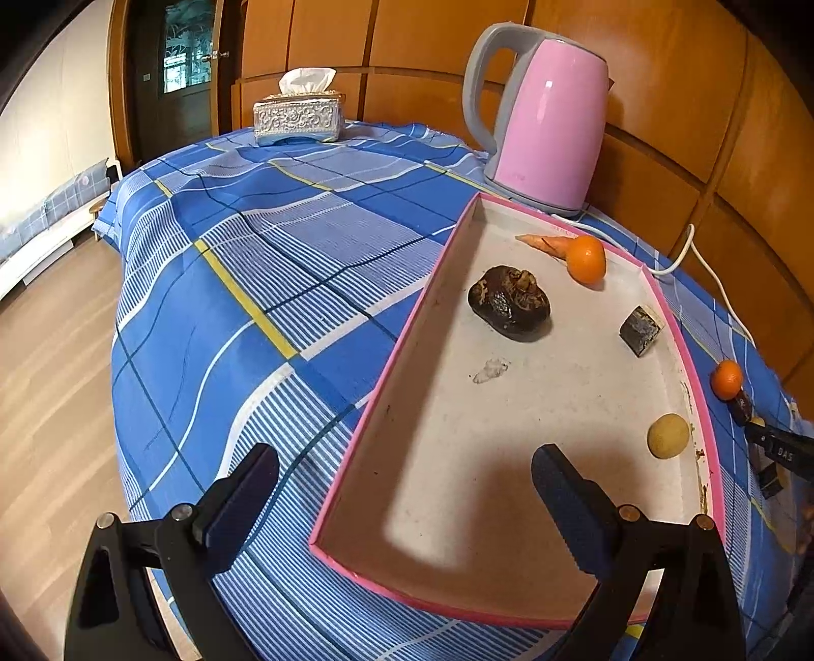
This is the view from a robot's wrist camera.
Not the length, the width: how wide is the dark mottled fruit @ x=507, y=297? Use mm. Approximately 44 mm
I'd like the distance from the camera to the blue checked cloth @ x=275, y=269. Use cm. Approximately 19.2 cm
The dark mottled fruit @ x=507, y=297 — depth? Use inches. Approximately 6.4 in
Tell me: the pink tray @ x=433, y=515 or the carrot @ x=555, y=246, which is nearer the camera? The pink tray
